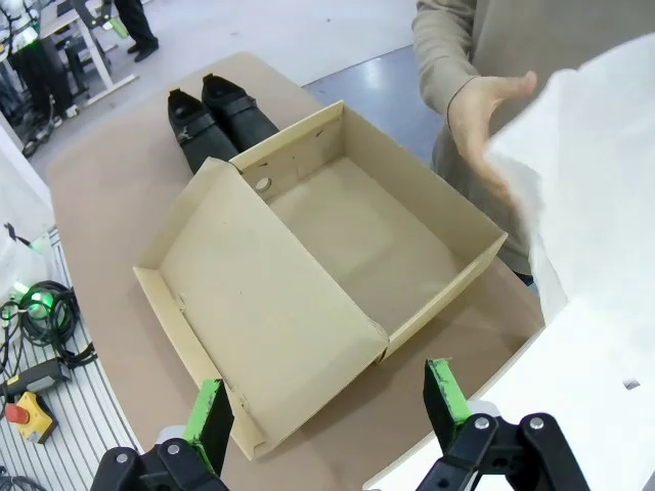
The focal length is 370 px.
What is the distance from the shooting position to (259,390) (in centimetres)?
42.5

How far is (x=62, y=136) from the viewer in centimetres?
212.1

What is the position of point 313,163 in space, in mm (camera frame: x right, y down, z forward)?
(-25, -154, 615)

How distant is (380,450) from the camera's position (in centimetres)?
41.1

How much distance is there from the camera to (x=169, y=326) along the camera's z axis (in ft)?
1.513

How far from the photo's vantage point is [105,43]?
9.176ft

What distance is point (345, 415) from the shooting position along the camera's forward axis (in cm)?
43.5

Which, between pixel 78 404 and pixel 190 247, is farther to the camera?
pixel 78 404

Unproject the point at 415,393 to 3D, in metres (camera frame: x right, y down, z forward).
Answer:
(0.112, 0.180, 0.446)

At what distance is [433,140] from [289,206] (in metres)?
1.583

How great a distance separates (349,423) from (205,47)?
3.007 m

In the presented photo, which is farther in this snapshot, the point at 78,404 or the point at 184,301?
the point at 78,404

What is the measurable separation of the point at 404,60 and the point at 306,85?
77.0 centimetres

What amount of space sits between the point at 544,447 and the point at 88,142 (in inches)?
37.56

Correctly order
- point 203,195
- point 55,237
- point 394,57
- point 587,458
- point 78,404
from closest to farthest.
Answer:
point 587,458
point 203,195
point 78,404
point 55,237
point 394,57

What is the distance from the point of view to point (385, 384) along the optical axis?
0.453 m

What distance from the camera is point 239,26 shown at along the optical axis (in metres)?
2.715

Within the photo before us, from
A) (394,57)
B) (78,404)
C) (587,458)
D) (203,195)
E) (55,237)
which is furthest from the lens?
(394,57)

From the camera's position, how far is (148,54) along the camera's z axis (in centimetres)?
255.0

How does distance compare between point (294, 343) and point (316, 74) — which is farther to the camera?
point (316, 74)

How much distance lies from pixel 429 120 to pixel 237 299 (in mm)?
1918

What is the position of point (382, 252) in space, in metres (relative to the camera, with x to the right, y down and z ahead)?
(0.080, -0.002, 0.548)

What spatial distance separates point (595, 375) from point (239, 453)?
46.0cm
